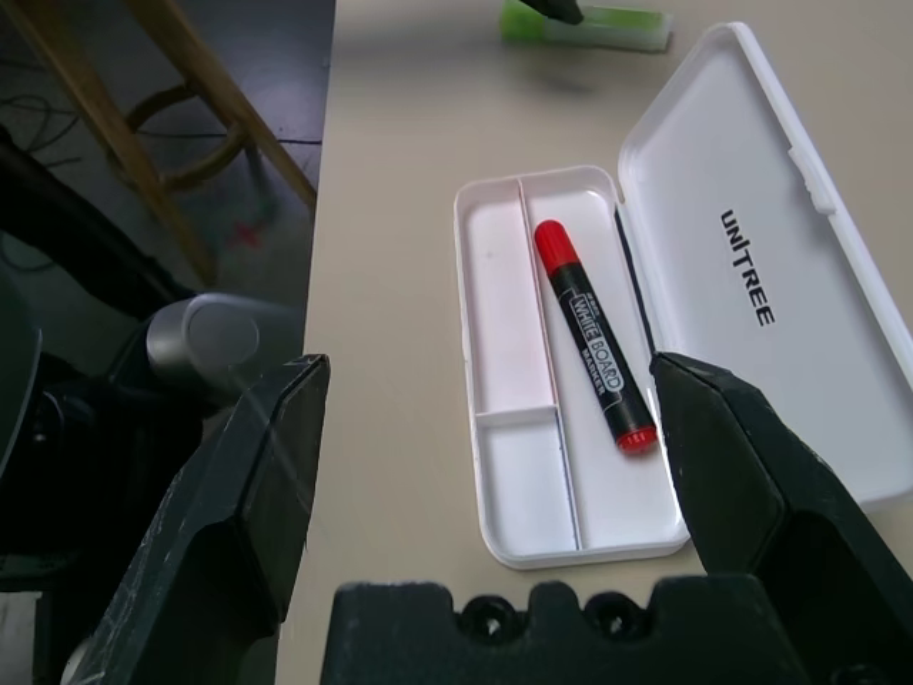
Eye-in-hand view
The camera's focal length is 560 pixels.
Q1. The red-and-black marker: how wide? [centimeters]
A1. 1.6 centimetres

